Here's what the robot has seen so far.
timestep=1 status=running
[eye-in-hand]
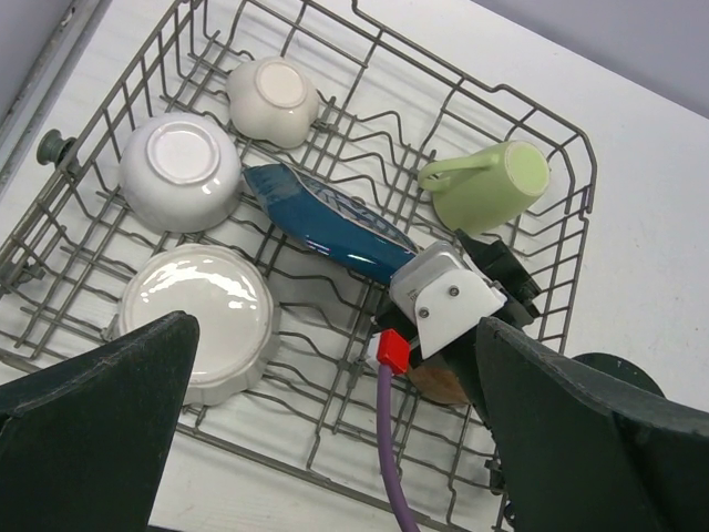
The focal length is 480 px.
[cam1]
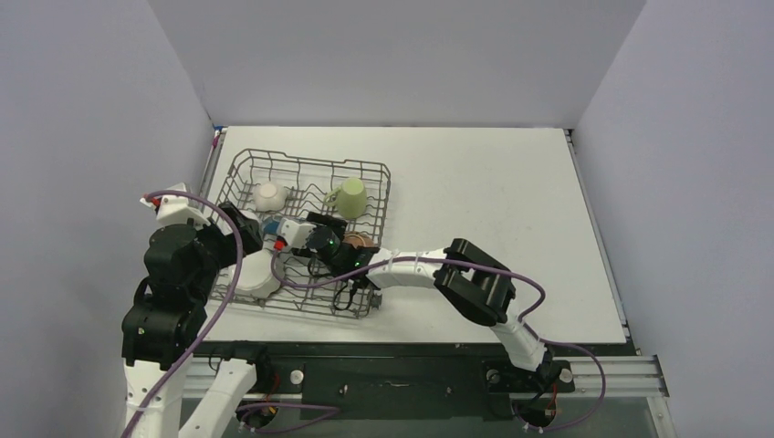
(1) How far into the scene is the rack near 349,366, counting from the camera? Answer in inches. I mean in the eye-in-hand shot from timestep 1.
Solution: 18.1 inches
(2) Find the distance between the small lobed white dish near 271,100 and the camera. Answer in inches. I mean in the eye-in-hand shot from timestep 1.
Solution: 18.3 inches
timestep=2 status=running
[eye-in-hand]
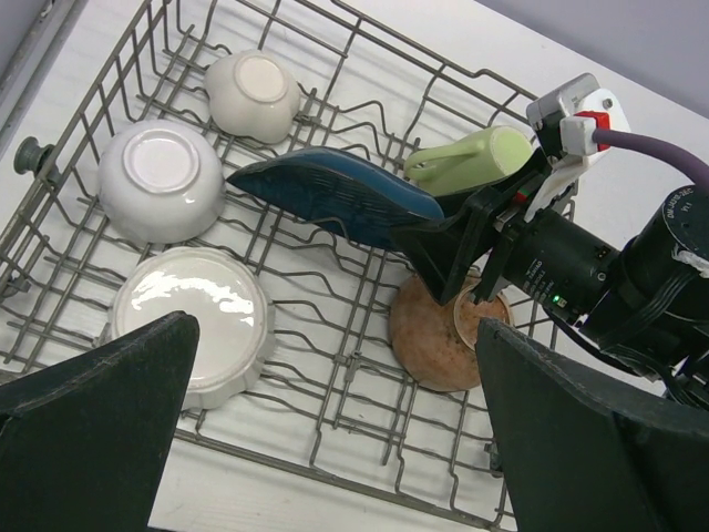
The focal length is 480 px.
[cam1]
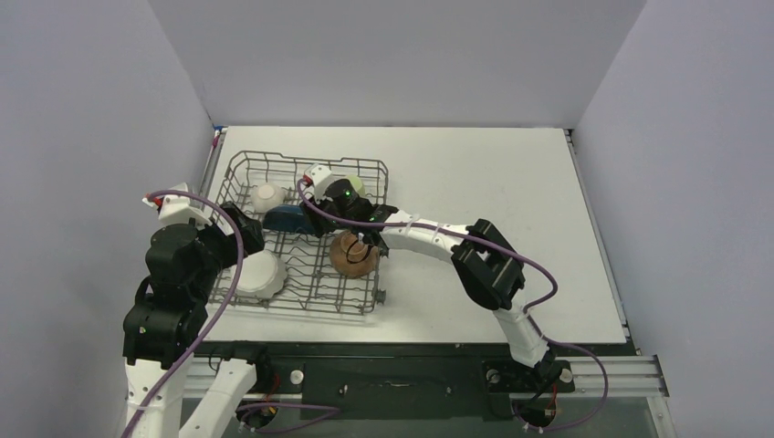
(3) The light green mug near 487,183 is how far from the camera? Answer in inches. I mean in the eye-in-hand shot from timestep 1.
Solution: 18.2 inches
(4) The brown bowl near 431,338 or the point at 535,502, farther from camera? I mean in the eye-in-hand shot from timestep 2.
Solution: the brown bowl near 431,338
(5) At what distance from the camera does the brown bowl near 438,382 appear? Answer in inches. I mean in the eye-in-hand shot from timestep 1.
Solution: 17.4 inches
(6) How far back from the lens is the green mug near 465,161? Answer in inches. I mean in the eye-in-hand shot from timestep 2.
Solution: 18.4 inches
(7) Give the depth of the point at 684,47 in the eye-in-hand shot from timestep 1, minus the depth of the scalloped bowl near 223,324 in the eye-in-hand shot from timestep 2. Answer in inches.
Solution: 11.3 inches
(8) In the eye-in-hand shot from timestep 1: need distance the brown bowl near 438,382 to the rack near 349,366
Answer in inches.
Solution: 3.3 inches
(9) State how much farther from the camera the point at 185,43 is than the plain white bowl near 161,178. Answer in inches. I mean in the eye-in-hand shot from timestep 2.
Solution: 4.3 inches
